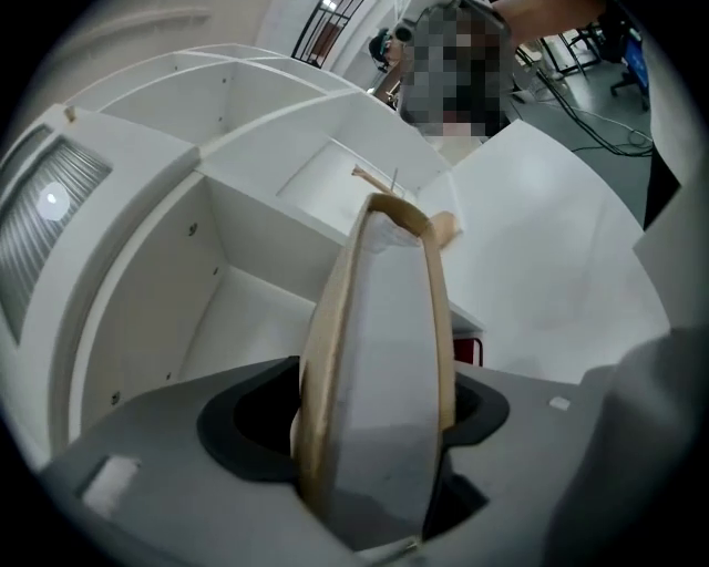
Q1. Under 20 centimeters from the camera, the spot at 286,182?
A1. No

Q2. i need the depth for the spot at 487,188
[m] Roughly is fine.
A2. It's about 0.39 meters away.

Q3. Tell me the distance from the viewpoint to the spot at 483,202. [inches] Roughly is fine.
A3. Its depth is about 16 inches.

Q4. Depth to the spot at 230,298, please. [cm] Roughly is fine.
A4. I'd say 28 centimeters.

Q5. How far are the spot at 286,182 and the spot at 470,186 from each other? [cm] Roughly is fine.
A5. ~59 centimeters

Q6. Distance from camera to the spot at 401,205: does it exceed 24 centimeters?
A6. No

